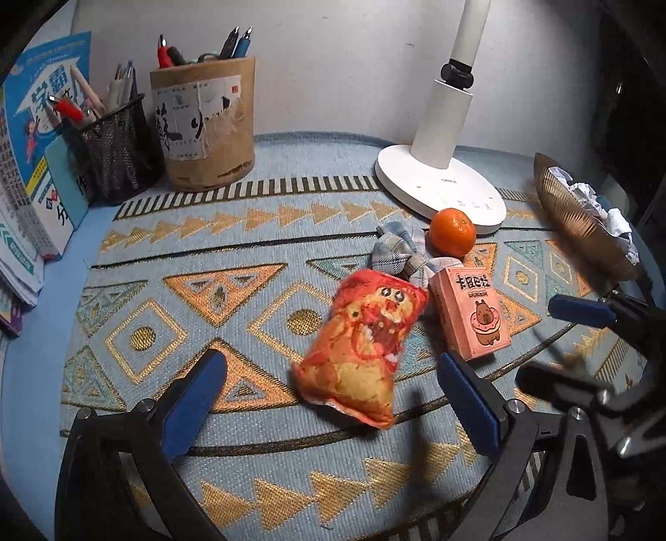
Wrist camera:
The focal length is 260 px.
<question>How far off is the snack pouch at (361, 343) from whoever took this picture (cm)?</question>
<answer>11.0 centimetres</answer>
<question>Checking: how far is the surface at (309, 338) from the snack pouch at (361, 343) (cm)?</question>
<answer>3.6 centimetres</answer>
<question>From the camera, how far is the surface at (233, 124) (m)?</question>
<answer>0.175 metres</answer>
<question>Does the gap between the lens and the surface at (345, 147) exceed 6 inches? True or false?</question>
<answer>true</answer>
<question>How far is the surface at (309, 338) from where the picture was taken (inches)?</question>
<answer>5.4 inches</answer>
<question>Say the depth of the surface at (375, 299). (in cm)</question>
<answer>12.6 centimetres</answer>
